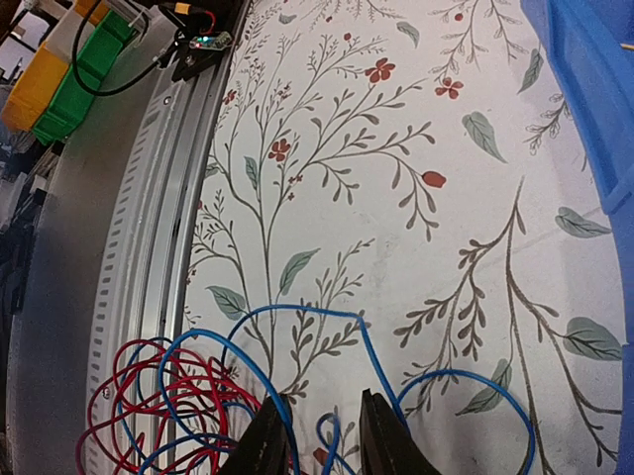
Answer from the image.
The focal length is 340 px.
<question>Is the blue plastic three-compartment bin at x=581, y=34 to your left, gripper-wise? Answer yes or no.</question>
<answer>No</answer>
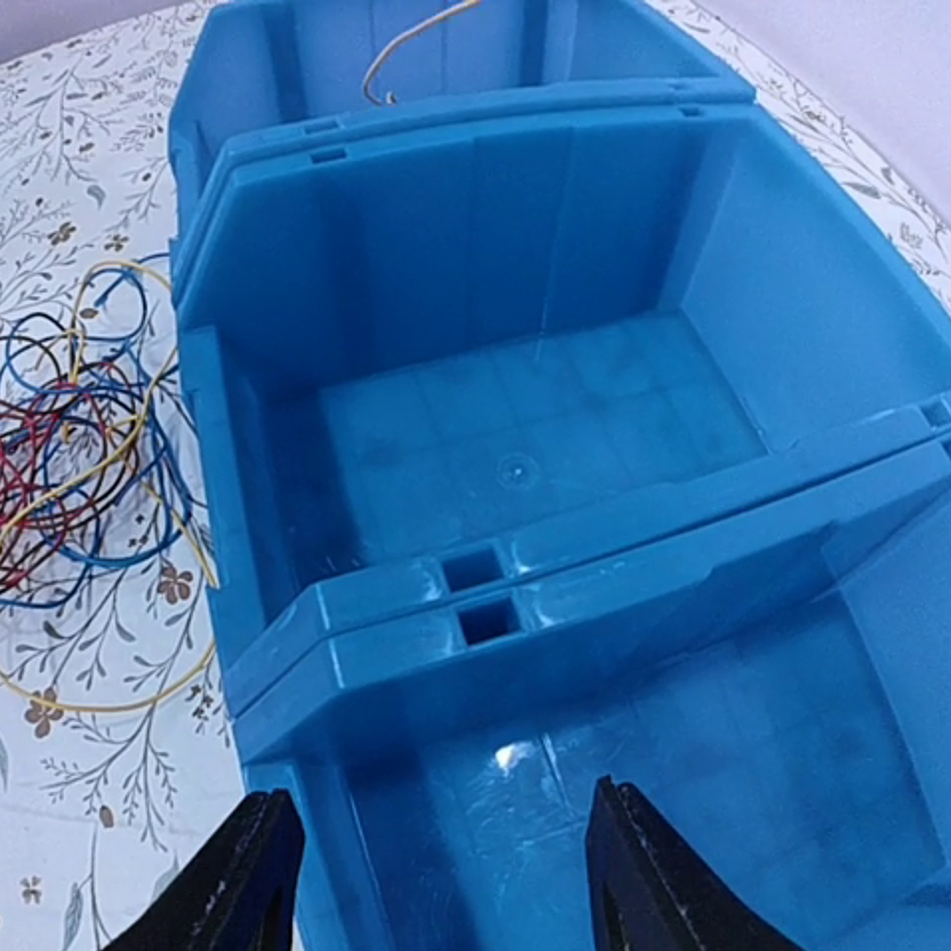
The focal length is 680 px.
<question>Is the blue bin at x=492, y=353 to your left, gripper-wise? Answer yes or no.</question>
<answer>No</answer>
